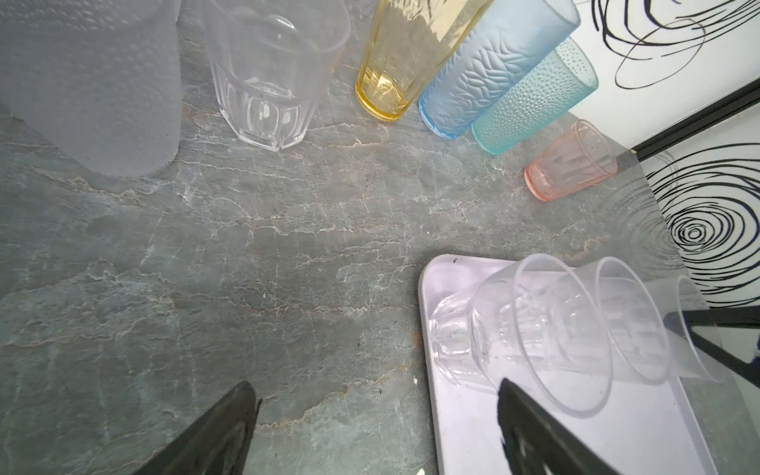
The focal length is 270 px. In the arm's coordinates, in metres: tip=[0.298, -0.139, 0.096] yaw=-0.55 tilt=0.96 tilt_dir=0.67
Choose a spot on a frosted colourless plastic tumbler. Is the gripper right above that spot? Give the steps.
Frosted colourless plastic tumbler: pixel (262, 93)
Going straight down, the gripper lands at: (311, 383)
Gap right in the picture ≈ -0.057 m
Gap up in the picture ≈ 0.155 m
Picture right, in the arm's axes = (cos(yaw), sin(yaw)) = (cos(-0.55), sin(-0.55)) = (0.853, -0.523)
Picture up, in the arm's axes = (-sin(yaw), cos(yaw)) = (0.523, 0.853)
Move = gap right × picture right + gap up × picture up = -0.057 × (0.853, -0.523) + 0.155 × (0.523, 0.853) = (0.032, 0.162) m
New position = tip + move = (0.298, -0.139) + (0.032, 0.162) = (0.330, 0.023) m
Distance to move = √(0.032² + 0.162²) = 0.165 m
Lined up (within 0.02 m)? 0.165 ≥ 0.02, so no
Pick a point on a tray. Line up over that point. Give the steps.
Tray: pixel (645, 434)
Going straight down, the gripper lands at: (311, 383)
Gap right in the picture ≈ 0.373 m
Gap up in the picture ≈ -0.059 m
Picture right, in the arm's axes = (cos(yaw), sin(yaw)) = (cos(-0.55), sin(-0.55)) = (0.853, -0.523)
Picture up, in the arm's axes = (-sin(yaw), cos(yaw)) = (0.523, 0.853)
Move = gap right × picture right + gap up × picture up = 0.373 × (0.853, -0.523) + (-0.059) × (0.523, 0.853) = (0.287, -0.245) m
New position = tip + move = (0.298, -0.139) + (0.287, -0.245) = (0.585, -0.384) m
Distance to move = √(0.287² + (-0.245)²) = 0.377 m
Lined up already (within 0.02 m)? 0.377 ≥ 0.02, so no
